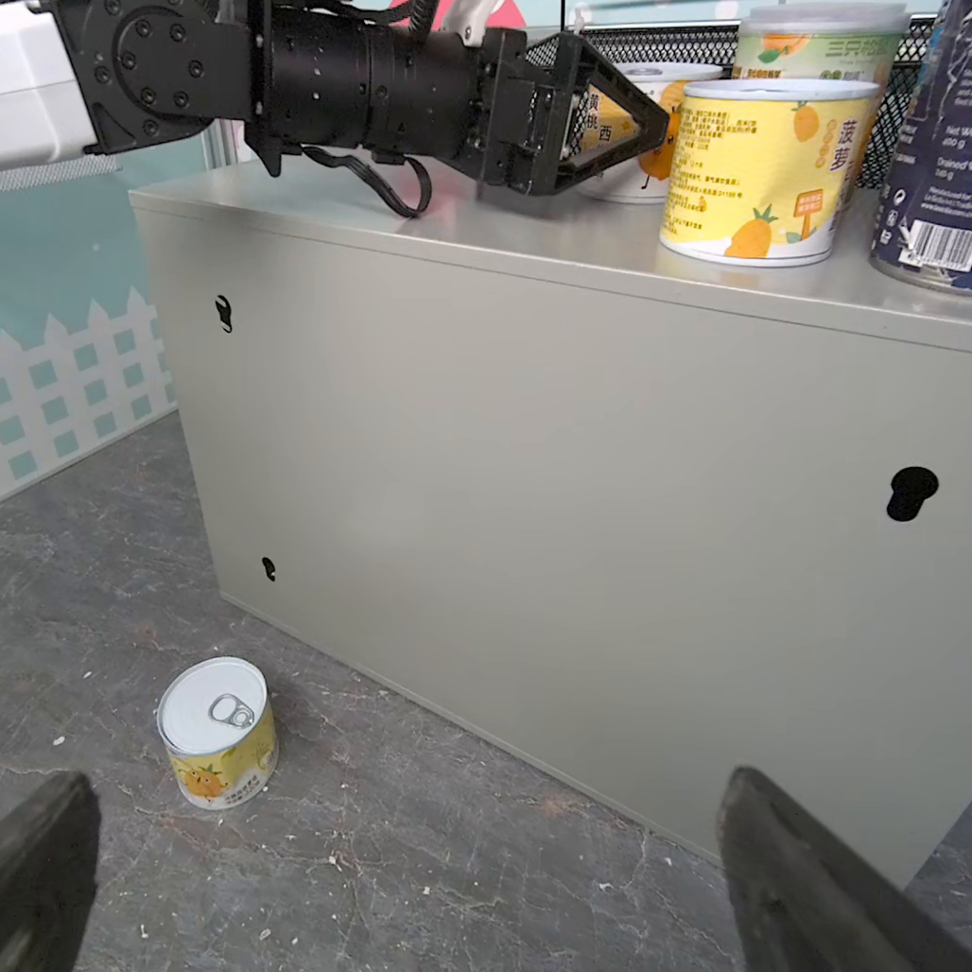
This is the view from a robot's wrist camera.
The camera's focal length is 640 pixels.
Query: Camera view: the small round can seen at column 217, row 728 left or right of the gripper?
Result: left
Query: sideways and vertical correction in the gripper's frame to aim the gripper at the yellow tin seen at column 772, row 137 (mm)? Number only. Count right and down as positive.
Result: [149, -79]
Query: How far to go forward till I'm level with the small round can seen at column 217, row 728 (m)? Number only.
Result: 0.247
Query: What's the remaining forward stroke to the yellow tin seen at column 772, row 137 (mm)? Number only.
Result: 216
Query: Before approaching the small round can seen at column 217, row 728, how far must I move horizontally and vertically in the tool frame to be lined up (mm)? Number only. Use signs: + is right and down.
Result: [-125, 264]
